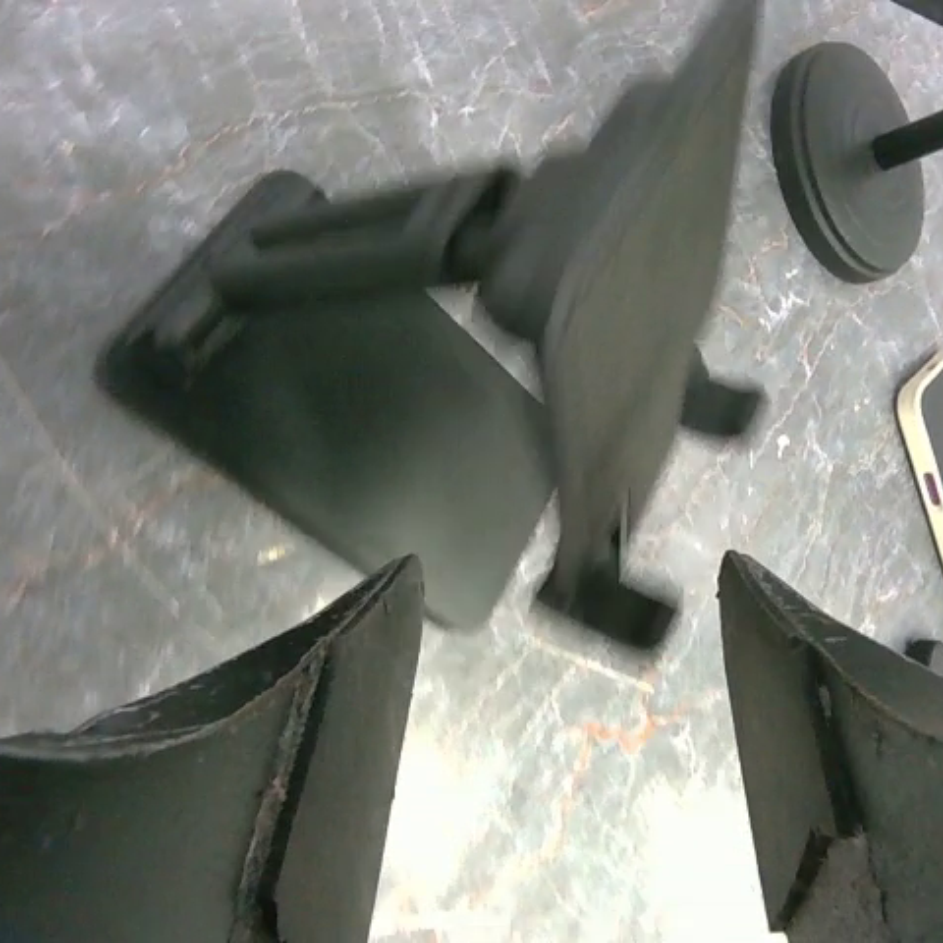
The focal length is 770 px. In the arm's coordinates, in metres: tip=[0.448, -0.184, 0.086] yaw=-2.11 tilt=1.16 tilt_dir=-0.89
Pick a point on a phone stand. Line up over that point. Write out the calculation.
Phone stand: at (295, 354)
Going straight down, the gripper lands at: (570, 570)
Offset right in the picture ≈ -0.034 m
Offset up in the picture ≈ 0.054 m
Picture right, in the arm's axes = (cos(yaw), sin(yaw)) = (cos(-2.11), sin(-2.11)) = (-0.513, -0.858)
Picture up, in the arm's axes = (-sin(yaw), cos(yaw)) = (0.858, -0.513)
Move = offset right × picture right + offset up × picture up = -0.034 × (-0.513, -0.858) + 0.054 × (0.858, -0.513) = (0.064, 0.001) m
Goal = tip + move = (0.448, -0.184) + (0.064, 0.001) = (0.512, -0.183) m
Length of the move = √(0.064² + 0.001²) = 0.064 m
Lined up before the move (within 0.02 m)? 0.064 ≥ 0.02, so no
